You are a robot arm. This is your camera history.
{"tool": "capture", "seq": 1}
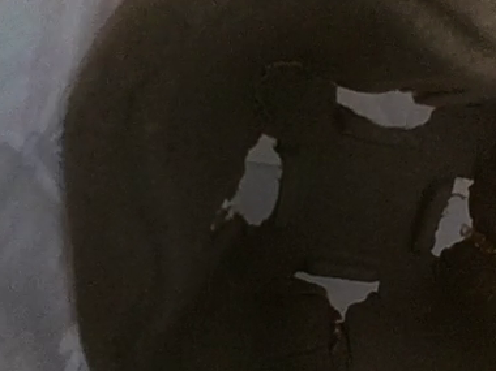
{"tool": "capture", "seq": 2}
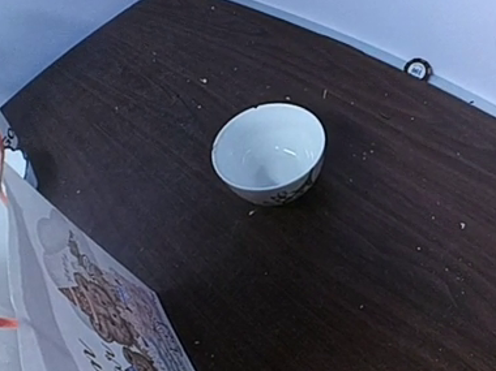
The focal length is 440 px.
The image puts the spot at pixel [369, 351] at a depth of 0.363 m.
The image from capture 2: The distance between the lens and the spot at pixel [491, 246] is 0.389 m.
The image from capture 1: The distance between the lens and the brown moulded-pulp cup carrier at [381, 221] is 0.120 m.
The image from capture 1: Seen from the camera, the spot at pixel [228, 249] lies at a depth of 0.123 m.
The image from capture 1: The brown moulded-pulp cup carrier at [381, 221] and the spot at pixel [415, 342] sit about 0.036 m from each other.
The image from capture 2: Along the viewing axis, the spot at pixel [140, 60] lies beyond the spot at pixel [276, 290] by 0.300 m.
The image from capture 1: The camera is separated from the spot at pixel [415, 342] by 0.111 m.
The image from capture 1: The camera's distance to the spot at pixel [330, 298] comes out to 0.124 m.
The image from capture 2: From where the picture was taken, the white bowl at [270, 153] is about 0.500 m away.
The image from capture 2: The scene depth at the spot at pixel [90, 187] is 0.572 m.
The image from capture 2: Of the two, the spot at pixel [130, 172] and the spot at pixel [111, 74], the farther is the spot at pixel [111, 74].
